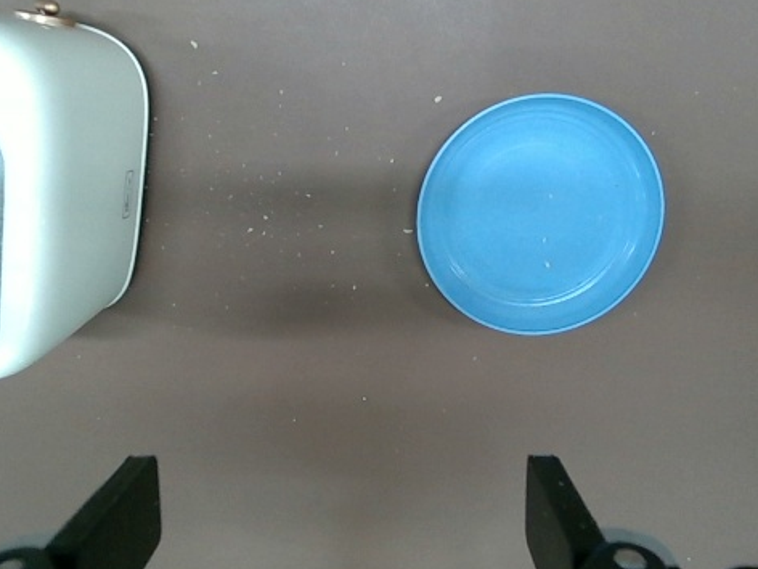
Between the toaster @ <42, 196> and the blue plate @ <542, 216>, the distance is 365 millimeters.
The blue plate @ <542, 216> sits 517 millimeters from the camera.
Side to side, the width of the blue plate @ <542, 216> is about 200 millimeters.
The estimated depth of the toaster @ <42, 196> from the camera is 358 millimeters.
